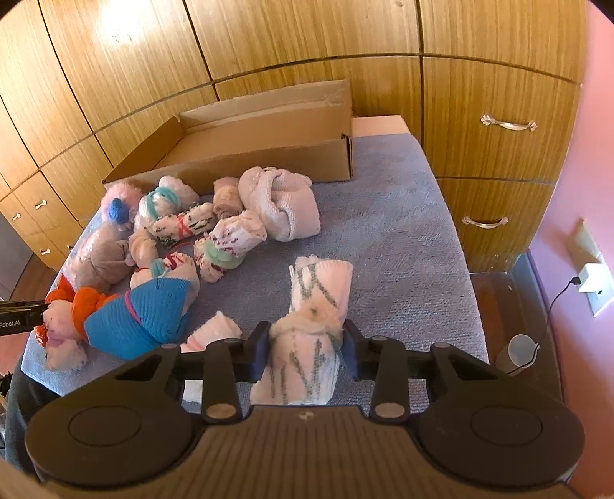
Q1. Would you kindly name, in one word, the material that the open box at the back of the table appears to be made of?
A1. Cardboard

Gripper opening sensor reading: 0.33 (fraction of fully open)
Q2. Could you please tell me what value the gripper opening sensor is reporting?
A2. 0.33 of fully open

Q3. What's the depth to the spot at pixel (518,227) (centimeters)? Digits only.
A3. 54.9

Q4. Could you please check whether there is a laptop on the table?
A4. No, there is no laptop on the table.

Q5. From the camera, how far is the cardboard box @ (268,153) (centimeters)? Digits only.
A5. 25.5

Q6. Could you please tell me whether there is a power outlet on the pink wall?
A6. Yes, there is.

